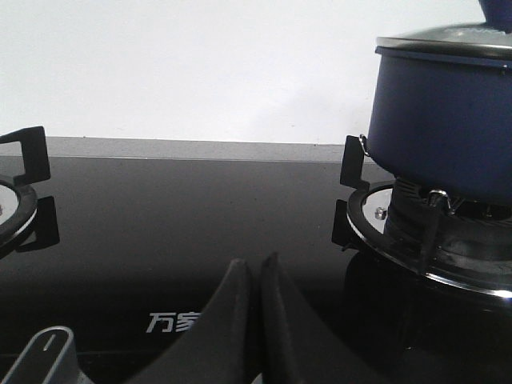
- For the pot @ (x=444, y=120), what's the left/right correction for the gripper?
- The arm's lateral step to align the jaws with the pot @ (x=444, y=120) is 11.5 cm right.
- After going 8 cm forward, am I still short of the pot @ (x=444, y=120)? (yes/no)
- yes
- in the cam frame, jaws up or down toward the pot @ (x=444, y=120)
- To be aimed dead at the pot @ (x=444, y=120), I should move in my camera view up.
